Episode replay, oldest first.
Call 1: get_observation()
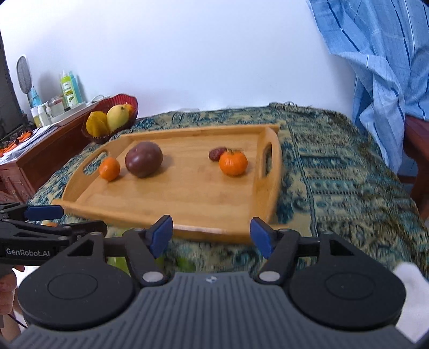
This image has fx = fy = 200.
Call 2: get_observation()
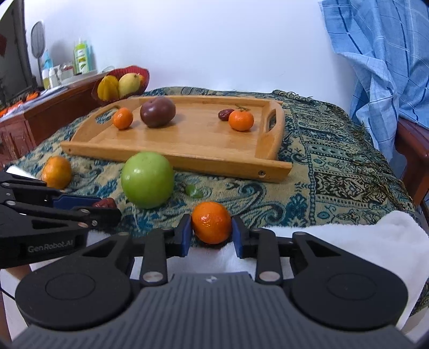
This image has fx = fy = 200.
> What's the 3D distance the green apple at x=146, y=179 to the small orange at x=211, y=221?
About 8.3 centimetres, straight-line.
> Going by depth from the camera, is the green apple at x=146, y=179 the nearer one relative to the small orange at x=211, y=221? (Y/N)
N.
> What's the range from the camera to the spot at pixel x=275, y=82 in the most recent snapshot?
That's 66.6 centimetres.
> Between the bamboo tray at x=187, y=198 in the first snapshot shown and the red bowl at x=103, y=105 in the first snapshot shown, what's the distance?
That's roughly 61.8 centimetres.
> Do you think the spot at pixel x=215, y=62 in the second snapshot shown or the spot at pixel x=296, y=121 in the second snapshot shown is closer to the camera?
Looks like the spot at pixel x=296, y=121 in the second snapshot shown.
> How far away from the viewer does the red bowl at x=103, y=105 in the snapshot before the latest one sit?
Around 65.2 centimetres.
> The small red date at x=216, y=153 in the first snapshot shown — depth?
About 31.2 centimetres.
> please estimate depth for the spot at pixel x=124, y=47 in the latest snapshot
It's 72.0 centimetres away.
